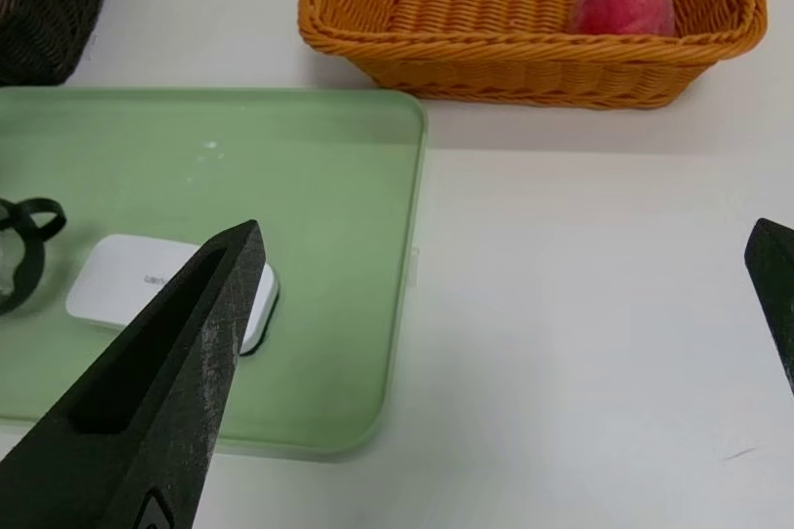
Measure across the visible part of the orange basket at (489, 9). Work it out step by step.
Physical span ≈ 29.2 cm
Opposite edges: (299, 9), (765, 9)
Span in pixels = 765 - 299 = 466 px
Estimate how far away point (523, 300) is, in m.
0.40
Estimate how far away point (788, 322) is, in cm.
10.4
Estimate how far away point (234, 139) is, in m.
0.48
